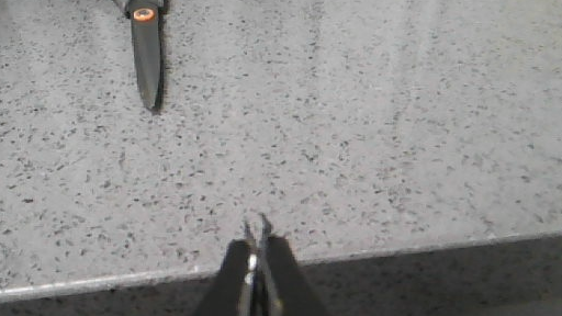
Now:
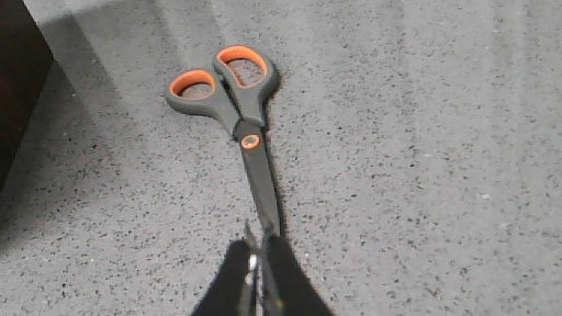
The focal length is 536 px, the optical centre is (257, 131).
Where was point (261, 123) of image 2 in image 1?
[160, 3]
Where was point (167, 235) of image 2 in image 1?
[25, 86]
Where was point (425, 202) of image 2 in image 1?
[317, 87]
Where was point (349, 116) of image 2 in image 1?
[255, 14]
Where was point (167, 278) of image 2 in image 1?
[13, 122]
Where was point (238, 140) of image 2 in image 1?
[130, 14]
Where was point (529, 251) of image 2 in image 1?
[412, 133]
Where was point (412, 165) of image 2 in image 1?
[310, 57]
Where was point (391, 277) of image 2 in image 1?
[269, 142]
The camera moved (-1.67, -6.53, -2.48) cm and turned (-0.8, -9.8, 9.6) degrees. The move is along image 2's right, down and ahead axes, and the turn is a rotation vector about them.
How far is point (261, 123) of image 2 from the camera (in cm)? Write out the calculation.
In image 1: (160, 3)
Lens distortion: small
Corrected for the turn = (160, 3) rotated by (0.8, 9.8, -9.6) degrees = (232, 8)
Parallax in y = 8 - 123 = -115 px
Pixels from centre = 8 - 131 = -123 px
Depth = (focal length * move down - pixels from centre * move ahead) / parallax = (536 * (-6.53) - (-123) * (-2.48)) / (-115) = (-3500.08 - 305.04) / (-115) = -3805.12 / (-115) = 33.1 cm
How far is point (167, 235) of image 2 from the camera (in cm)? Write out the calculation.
In image 1: (25, 86)
Lens distortion: small
Corrected for the turn = (25, 86) rotated by (0.8, 9.8, -9.6) degrees = (122, 111)
Parallax in y = 111 - 235 = -124 px
Pixels from centre = 111 - 131 = -20 px
Depth = (focal length * move down - pixels from centre * move ahead) / parallax = (536 * (-6.53) - (-20) * (-2.48)) / (-124) = (-3500.08 - 49.6) / (-124) = -3549.68 / (-124) = 28.6 cm
